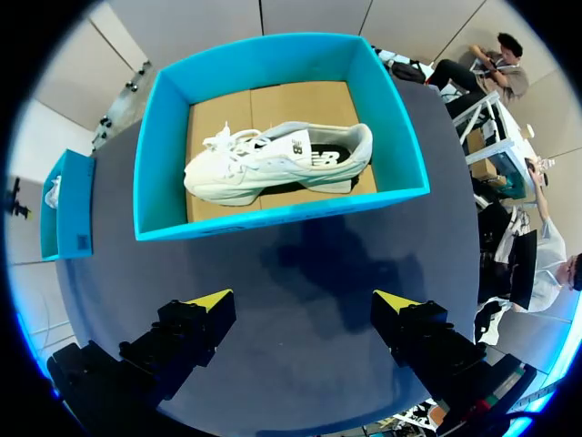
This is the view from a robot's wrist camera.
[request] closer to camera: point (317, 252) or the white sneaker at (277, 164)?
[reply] The white sneaker at (277, 164), I think.
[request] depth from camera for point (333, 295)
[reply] Approximately 32.3 centimeters.
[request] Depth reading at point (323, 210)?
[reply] 20.3 centimeters, roughly.
